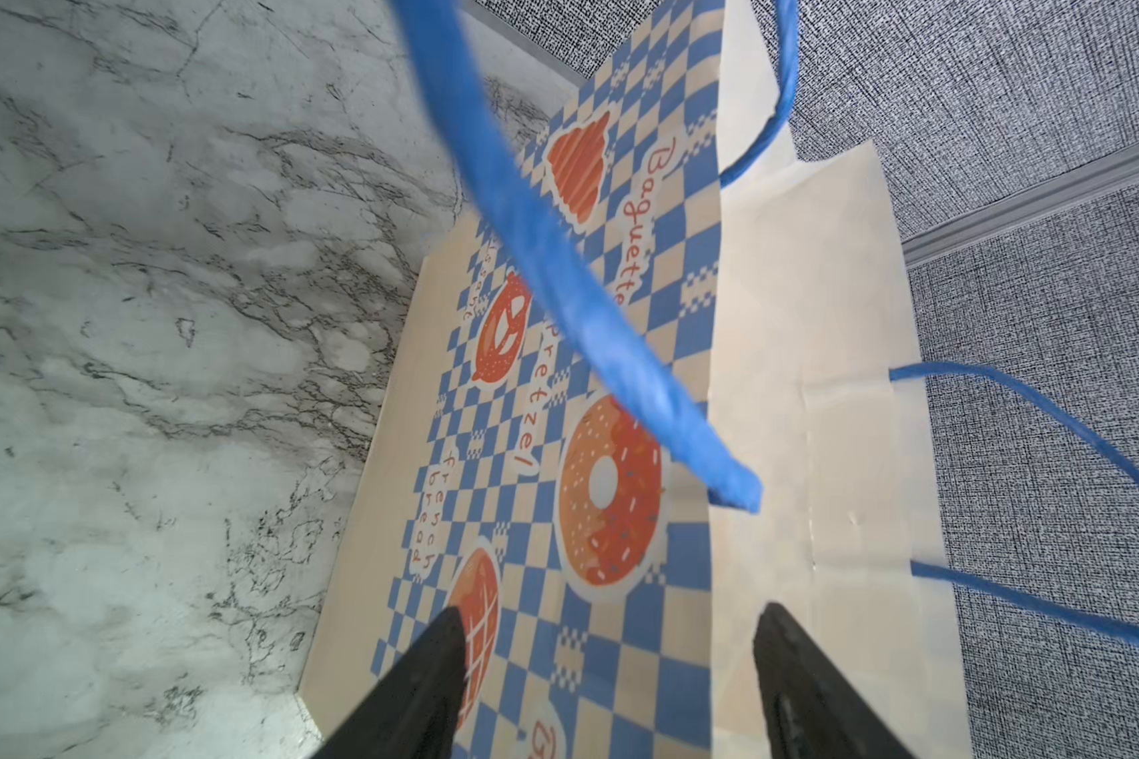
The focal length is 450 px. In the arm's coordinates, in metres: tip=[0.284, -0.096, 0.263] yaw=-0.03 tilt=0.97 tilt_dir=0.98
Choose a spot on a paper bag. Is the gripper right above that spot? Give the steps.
Paper bag: at (526, 513)
Going straight down, the gripper lands at: (510, 594)
Error right in the picture ≈ 0.006 m
Error up in the picture ≈ 0.021 m
Picture right, in the arm's axes = (cos(yaw), sin(yaw)) = (cos(-0.03), sin(-0.03)) = (1.000, -0.030)
Picture up, in the arm's axes = (-sin(yaw), cos(yaw)) = (0.030, 1.000)
Move = error right * picture right + error up * picture up = 0.006 * (1.000, -0.030) + 0.021 * (0.030, 1.000) = (0.007, 0.021) m
Target = tip + move = (0.284, -0.096) + (0.007, 0.021) = (0.291, -0.075) m
Distance to move = sqrt(0.007^2 + 0.021^2) = 0.022 m
Lined up (within 0.02 m)? 0.022 >= 0.02, so no
